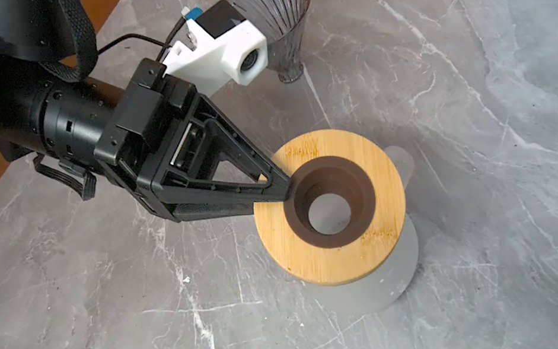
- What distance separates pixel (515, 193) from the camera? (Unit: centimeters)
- about 31.6 centimeters
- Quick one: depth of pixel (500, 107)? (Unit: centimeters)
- about 36.0 centimeters
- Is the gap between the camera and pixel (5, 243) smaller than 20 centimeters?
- no
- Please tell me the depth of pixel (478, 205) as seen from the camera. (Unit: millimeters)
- about 324 millimeters
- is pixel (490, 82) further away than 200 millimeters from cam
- yes
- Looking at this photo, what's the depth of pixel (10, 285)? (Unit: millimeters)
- about 515 millimeters
